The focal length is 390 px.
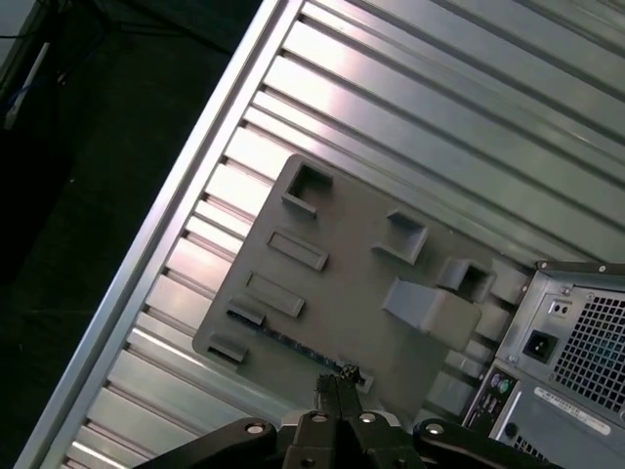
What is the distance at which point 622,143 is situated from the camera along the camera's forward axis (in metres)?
0.377

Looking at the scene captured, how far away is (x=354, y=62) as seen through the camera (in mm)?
376

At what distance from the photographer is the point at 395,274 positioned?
36.2cm

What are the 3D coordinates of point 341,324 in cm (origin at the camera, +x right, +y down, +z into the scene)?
(2.8, 7.9, 35.9)

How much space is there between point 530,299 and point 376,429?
1.039 ft

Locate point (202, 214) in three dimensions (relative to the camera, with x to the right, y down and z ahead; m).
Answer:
(-0.103, -0.024, 0.369)

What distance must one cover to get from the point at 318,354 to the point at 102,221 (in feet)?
3.438

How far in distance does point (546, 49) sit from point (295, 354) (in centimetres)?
38.4

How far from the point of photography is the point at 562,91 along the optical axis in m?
0.377

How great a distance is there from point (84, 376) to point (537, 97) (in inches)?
20.23

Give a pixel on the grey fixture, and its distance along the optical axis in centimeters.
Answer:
[341,263], 36.1 centimeters

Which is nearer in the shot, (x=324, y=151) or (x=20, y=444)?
(x=324, y=151)

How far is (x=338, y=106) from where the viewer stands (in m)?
0.375

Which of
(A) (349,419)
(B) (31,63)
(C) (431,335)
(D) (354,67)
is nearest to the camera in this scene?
(A) (349,419)

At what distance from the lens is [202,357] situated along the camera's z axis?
363 millimetres

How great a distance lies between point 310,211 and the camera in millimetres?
327

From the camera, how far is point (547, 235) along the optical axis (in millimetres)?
374

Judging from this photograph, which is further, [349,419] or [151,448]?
[151,448]
